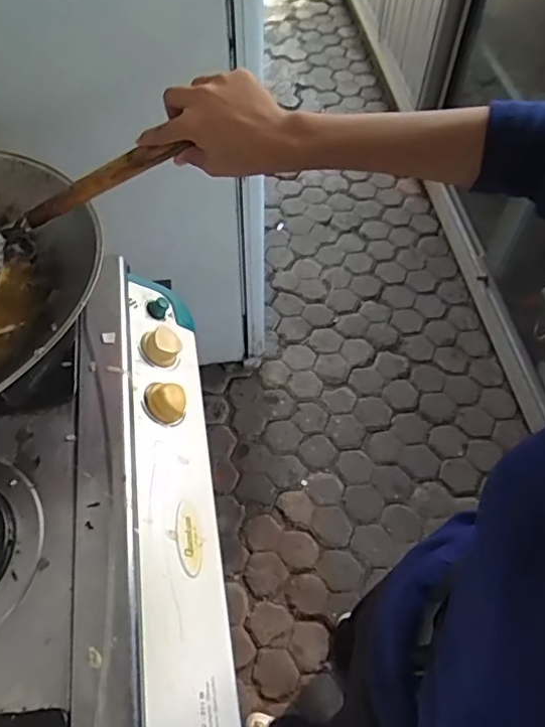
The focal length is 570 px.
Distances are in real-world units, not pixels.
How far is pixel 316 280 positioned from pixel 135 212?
79.8cm

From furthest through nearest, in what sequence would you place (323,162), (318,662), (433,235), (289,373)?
(433,235)
(289,373)
(318,662)
(323,162)

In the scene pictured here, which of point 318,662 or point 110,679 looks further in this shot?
point 318,662

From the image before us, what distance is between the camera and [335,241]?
198.5 centimetres

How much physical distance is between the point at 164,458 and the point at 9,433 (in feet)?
0.573

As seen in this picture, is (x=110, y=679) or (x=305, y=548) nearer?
(x=110, y=679)

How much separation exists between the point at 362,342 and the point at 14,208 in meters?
1.247

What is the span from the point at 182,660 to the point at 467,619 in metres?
0.304

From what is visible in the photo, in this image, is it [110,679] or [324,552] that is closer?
[110,679]

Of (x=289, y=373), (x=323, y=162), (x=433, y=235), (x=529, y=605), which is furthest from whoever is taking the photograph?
(x=433, y=235)

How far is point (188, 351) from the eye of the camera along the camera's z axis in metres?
0.764

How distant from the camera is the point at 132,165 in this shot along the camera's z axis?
501mm

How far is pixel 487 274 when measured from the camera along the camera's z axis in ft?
5.649

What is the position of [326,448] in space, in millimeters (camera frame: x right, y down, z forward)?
(138, 223, 1556)

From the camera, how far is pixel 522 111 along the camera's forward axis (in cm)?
42.9

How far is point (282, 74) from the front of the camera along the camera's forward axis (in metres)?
2.499

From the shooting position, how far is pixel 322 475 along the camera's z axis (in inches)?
59.74

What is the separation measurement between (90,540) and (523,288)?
1.576 meters

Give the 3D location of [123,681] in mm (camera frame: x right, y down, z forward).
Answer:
(-129, 271, 489)

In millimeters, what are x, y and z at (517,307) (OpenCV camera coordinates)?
(725, -173, 1809)

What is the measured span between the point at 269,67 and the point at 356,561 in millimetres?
2068

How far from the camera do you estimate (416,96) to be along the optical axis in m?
2.201

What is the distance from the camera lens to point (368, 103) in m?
2.404
